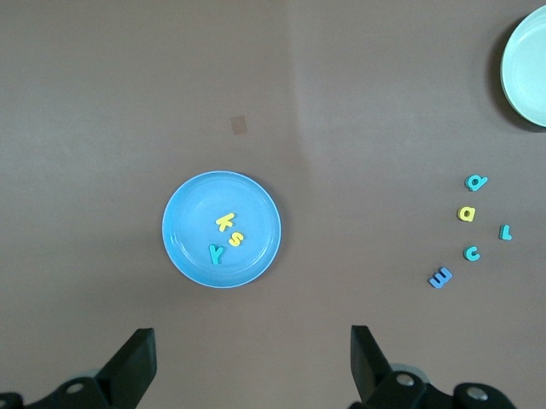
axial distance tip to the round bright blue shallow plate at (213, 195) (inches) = 15.9
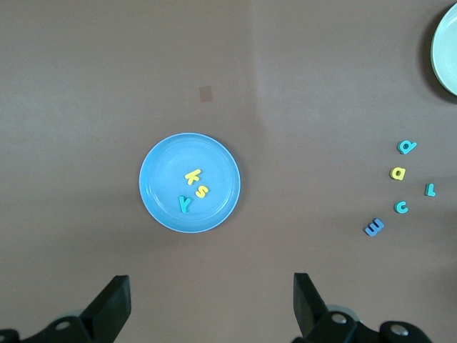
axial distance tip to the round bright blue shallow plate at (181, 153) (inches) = 15.6
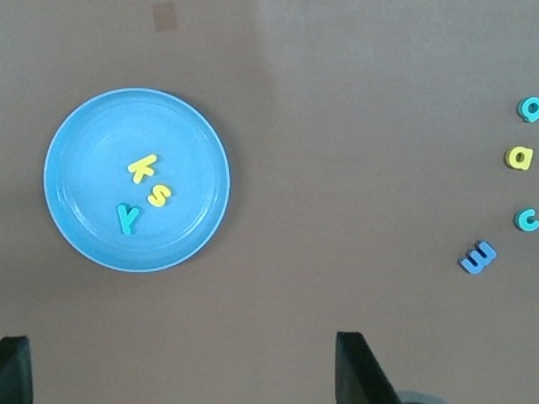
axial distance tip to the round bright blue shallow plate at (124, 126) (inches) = 15.8
